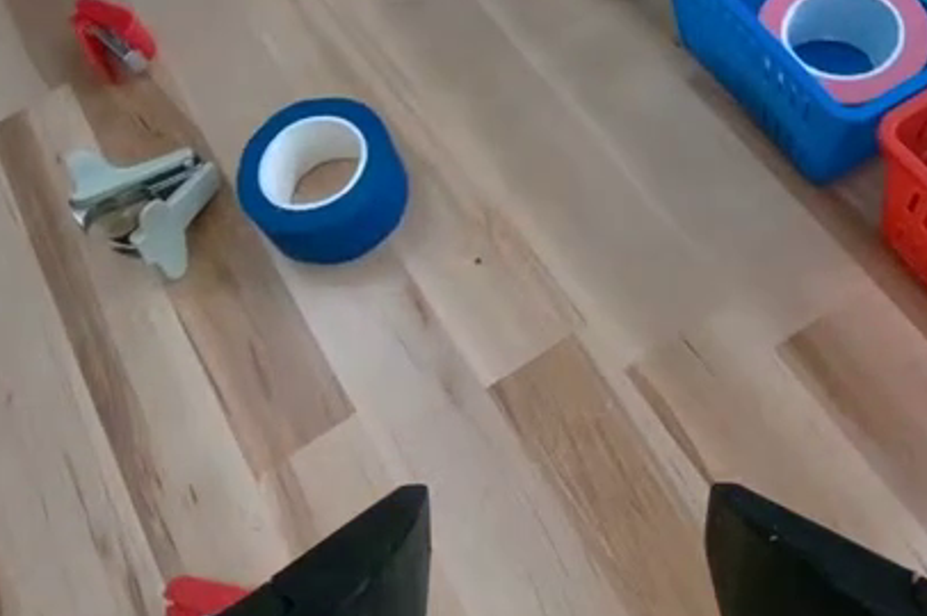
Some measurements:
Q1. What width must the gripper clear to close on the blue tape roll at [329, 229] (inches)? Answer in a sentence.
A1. The real width of the blue tape roll at [329, 229] is roughly 2.6 inches.

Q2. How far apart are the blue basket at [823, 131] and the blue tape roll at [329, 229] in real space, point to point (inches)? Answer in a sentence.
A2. The straight-line distance between the blue basket at [823, 131] and the blue tape roll at [329, 229] is 6.8 inches.

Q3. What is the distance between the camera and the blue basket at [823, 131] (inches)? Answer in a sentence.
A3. The blue basket at [823, 131] lies at roughly 9.3 inches from the camera.

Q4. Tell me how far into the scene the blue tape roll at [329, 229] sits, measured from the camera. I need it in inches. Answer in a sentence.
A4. The estimated depth of the blue tape roll at [329, 229] from the camera is 10.7 inches.

